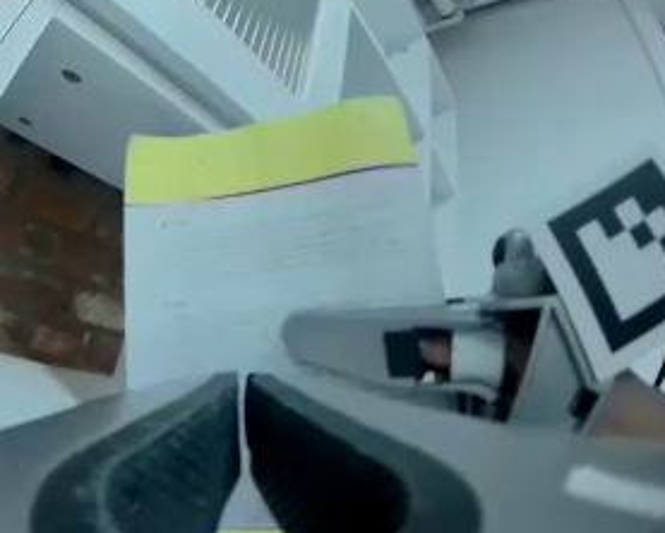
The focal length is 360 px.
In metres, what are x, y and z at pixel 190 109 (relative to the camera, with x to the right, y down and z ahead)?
(-0.097, -0.110, 0.223)

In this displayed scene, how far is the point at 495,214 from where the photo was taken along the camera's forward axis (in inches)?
49.73

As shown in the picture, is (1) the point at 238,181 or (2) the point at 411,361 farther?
(1) the point at 238,181

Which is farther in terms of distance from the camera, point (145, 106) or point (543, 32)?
point (543, 32)

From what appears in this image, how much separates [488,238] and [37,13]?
1325 mm

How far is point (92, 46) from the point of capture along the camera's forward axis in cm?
15.5

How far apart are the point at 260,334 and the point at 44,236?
14.72 inches

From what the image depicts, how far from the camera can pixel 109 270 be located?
0.461 metres

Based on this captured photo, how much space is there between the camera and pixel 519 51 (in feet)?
4.476

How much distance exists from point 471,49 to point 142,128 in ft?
5.612

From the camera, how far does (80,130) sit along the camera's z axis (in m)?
0.255

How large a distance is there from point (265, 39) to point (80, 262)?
38.4cm

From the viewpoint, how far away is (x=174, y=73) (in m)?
0.203

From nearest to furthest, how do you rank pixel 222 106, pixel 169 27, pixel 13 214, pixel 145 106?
1. pixel 169 27
2. pixel 145 106
3. pixel 222 106
4. pixel 13 214

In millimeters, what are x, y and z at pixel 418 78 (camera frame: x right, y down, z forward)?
(233, -455, 834)

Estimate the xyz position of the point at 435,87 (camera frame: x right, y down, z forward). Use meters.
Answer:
(0.326, -0.512, 1.002)

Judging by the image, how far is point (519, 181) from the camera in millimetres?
1255

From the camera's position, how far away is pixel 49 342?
39.0 cm

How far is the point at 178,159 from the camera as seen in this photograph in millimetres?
210

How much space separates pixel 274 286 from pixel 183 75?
0.156 m

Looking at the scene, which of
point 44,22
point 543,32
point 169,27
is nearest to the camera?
point 44,22

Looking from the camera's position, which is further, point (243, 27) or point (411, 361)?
point (243, 27)

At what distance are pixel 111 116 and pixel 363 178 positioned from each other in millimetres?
201
